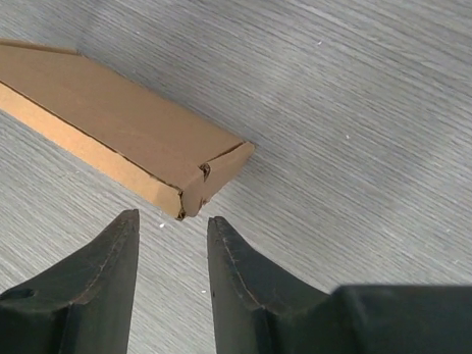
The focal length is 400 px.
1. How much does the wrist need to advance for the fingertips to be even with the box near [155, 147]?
Approx. 2.8 cm.
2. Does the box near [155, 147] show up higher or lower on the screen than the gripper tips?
Higher.
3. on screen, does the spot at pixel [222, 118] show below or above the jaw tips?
Above.
